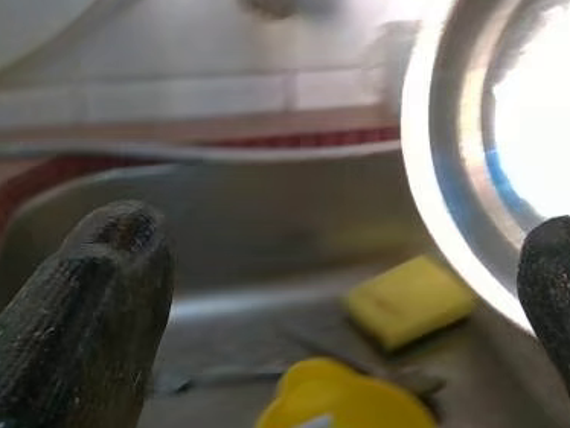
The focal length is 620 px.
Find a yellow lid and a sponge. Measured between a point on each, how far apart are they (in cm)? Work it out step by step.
Yellow lid: pixel (346, 427), depth ≈ 36.6 cm
Sponge: pixel (407, 302), depth ≈ 53.1 cm
Offset in the image plane ≈ 7.7 cm
Depth offset = 53.1 − 36.6 = 16.5 cm
Total distance = √(offset in the image plane² + depth offset²) = √(7.7² + 16.5²) = 18.2 cm
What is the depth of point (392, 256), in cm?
56.8
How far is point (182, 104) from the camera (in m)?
0.559
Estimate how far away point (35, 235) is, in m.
0.443
